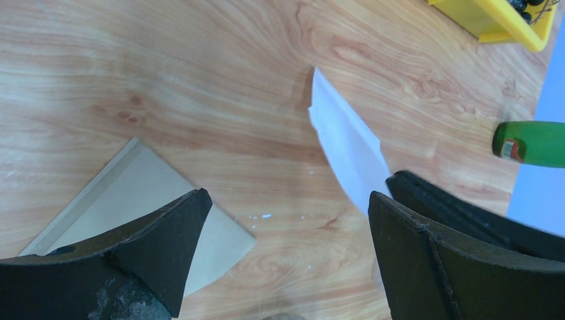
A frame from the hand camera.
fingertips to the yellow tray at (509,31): 0.33 metres
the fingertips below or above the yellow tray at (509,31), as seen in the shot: below
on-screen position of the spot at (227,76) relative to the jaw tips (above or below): above
